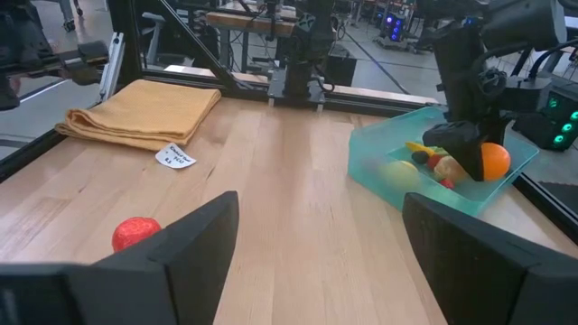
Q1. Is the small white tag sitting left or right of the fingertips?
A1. left

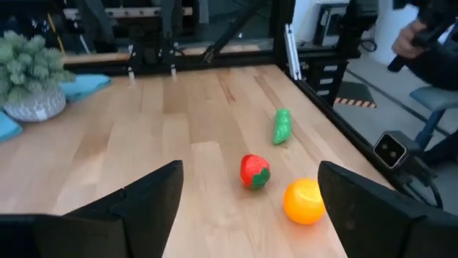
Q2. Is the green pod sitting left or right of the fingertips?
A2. right

